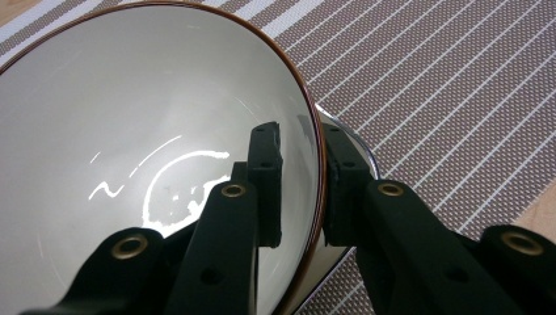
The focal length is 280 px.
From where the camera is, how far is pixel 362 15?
0.17 metres

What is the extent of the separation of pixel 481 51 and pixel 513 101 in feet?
0.11

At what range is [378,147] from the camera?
14.3 centimetres

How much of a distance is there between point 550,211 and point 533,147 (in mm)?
31

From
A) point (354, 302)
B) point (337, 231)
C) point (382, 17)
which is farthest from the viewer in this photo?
point (382, 17)

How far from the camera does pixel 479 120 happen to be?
142 mm

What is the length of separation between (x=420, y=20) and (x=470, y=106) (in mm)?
61

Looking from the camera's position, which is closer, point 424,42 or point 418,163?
point 418,163

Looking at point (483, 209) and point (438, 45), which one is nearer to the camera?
point (483, 209)

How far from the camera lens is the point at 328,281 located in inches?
4.89

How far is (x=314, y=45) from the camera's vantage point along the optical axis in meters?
0.17

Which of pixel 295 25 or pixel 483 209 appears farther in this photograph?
pixel 295 25

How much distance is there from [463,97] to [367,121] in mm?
51

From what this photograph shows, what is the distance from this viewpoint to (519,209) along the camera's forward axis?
4.95 inches

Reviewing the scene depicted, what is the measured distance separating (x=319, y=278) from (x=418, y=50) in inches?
5.28

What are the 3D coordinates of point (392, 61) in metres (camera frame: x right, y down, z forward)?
(0.065, -0.054, 0.159)

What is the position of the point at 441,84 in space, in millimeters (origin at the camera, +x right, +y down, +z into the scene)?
(88, -39, 151)

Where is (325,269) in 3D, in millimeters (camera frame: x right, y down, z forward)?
(22, 50, 125)

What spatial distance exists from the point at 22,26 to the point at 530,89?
323 millimetres

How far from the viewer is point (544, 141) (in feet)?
0.44

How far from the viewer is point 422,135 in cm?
14.2

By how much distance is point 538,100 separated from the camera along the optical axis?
142 millimetres

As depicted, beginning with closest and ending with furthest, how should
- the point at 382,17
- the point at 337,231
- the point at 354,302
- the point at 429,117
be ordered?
the point at 337,231 → the point at 354,302 → the point at 429,117 → the point at 382,17
